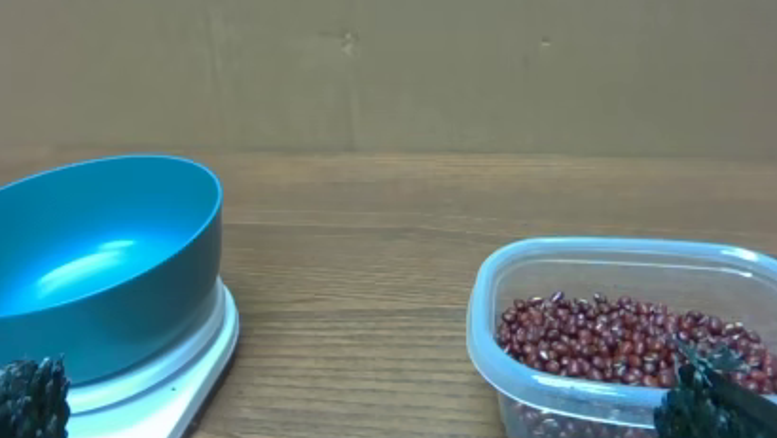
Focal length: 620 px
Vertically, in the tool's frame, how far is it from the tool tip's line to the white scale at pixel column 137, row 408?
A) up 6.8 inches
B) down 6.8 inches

B)

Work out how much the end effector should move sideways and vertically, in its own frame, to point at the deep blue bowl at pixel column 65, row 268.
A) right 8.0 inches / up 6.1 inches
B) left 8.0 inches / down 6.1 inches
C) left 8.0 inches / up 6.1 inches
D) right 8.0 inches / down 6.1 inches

B)

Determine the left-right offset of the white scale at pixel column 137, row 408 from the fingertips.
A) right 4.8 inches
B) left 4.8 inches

B)

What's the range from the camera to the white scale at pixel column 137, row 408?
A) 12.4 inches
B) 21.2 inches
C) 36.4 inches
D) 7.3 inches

A)

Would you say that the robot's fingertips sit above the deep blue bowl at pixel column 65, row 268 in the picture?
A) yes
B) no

B)

